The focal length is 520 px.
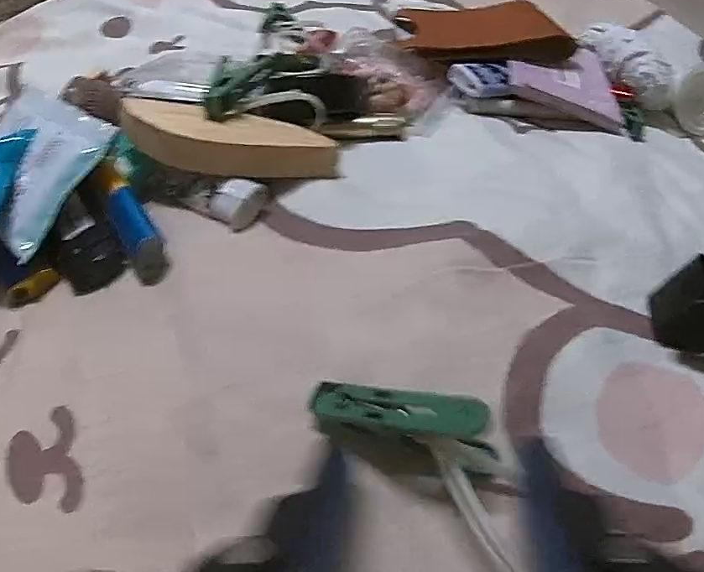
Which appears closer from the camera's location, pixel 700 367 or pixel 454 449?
pixel 454 449

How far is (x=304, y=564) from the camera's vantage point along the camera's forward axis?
7.9 centimetres

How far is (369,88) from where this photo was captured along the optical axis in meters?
0.24

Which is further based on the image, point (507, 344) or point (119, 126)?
point (119, 126)

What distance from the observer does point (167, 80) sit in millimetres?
224

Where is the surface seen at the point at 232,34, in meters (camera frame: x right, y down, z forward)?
(-0.089, -0.177, 0.329)

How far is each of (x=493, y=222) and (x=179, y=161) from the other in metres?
0.12

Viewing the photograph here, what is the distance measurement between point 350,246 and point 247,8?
26.9 cm

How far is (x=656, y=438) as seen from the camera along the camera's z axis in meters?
0.13

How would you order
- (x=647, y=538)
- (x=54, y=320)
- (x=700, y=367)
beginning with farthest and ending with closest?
1. (x=54, y=320)
2. (x=700, y=367)
3. (x=647, y=538)

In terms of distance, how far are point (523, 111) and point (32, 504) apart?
10.74 inches

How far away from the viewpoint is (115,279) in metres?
0.18

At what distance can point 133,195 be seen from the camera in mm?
195

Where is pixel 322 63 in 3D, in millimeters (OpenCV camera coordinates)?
(-18, -113, 244)

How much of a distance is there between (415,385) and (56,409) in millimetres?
114

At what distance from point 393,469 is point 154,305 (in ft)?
0.33

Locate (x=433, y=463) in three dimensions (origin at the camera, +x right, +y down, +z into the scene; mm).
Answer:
(21, 47, 130)

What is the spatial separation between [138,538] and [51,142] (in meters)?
0.17

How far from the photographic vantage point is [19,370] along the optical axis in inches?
6.01

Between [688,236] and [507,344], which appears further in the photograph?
[688,236]

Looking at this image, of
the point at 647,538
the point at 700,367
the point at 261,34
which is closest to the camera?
the point at 647,538

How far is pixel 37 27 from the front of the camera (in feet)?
1.06

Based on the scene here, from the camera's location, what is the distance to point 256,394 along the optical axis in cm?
14.6
